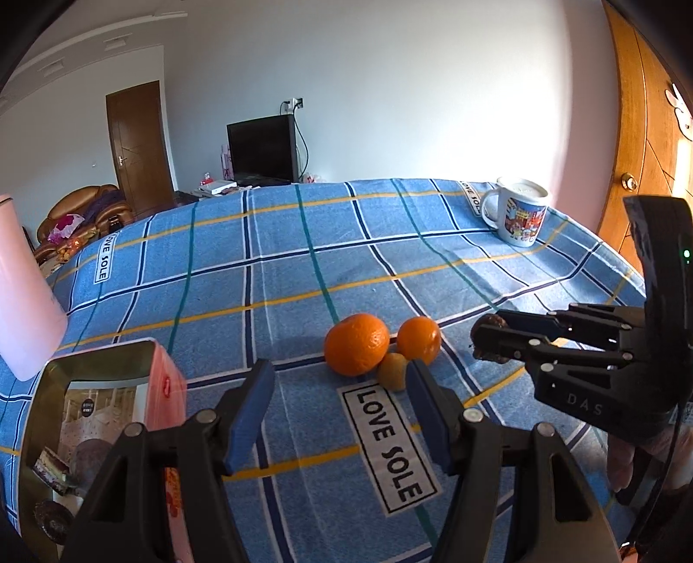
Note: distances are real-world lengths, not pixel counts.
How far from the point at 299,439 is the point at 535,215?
422 millimetres

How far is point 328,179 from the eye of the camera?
1.513m

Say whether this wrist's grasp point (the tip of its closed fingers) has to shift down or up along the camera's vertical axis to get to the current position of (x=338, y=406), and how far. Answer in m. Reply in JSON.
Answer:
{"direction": "down", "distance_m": 0.039}

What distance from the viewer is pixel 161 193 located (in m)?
3.298

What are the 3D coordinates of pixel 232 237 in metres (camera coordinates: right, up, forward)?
(-0.137, 0.076, 0.316)

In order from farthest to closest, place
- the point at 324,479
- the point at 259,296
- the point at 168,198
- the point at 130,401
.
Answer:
the point at 168,198
the point at 259,296
the point at 130,401
the point at 324,479

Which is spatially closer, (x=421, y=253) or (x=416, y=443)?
(x=416, y=443)

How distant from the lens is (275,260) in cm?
30.7

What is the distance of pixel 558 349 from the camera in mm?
103

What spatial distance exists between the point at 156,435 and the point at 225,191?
2059 mm

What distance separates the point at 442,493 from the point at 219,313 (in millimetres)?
238

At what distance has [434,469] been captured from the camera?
5.03 inches

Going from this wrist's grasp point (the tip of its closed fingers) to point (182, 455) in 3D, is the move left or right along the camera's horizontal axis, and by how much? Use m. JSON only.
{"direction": "left", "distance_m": 0.044}

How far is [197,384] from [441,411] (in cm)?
17.8

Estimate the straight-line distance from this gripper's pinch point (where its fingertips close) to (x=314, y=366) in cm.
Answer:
6.8

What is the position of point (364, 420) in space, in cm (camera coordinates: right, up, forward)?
(1.7, -8.1, 15.8)

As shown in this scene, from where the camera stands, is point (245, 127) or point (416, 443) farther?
point (245, 127)

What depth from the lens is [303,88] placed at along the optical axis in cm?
124.2

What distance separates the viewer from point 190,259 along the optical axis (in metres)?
0.296

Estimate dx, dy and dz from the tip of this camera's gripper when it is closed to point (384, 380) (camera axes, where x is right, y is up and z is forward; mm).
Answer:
(31, -21, 39)

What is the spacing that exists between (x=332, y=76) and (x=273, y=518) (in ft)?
5.455

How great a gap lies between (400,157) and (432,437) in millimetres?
1324

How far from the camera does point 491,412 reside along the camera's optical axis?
0.505ft

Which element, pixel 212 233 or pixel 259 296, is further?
pixel 212 233

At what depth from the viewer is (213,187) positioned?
6.085 feet

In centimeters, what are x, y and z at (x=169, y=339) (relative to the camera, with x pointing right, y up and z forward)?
(-15.9, -4.1, 21.0)

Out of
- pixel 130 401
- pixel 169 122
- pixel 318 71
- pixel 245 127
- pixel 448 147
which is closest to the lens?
pixel 130 401
